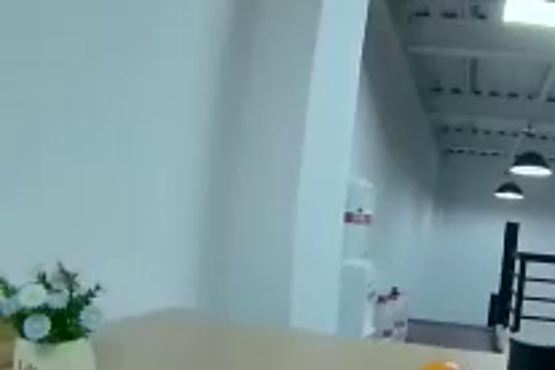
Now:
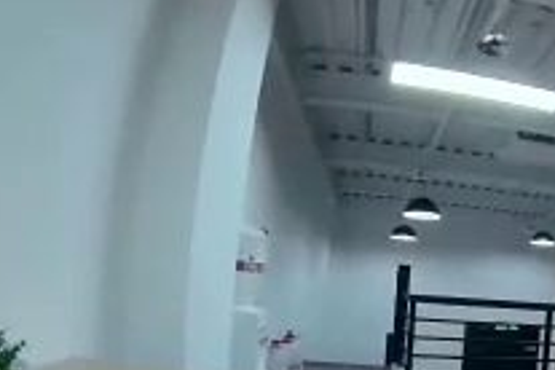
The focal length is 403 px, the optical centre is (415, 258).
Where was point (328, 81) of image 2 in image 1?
[431, 29]
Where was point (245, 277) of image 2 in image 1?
[353, 229]
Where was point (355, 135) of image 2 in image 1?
[459, 87]
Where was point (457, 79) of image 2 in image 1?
out of view
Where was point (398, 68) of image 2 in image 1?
[510, 4]
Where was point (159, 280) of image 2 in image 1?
[264, 229]
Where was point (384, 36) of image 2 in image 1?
out of view
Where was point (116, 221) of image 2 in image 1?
[218, 167]
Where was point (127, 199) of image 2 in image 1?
[229, 145]
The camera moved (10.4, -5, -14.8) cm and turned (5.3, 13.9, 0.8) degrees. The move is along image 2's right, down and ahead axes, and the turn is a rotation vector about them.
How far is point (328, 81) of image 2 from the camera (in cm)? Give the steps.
In image 1: (431, 29)
Lens distortion: too large to triangulate
Depth by eye ≈ 350.5 cm
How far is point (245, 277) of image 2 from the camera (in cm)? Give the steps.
In image 1: (353, 229)
Lens distortion: too large to triangulate
Depth by eye ≈ 218.0 cm
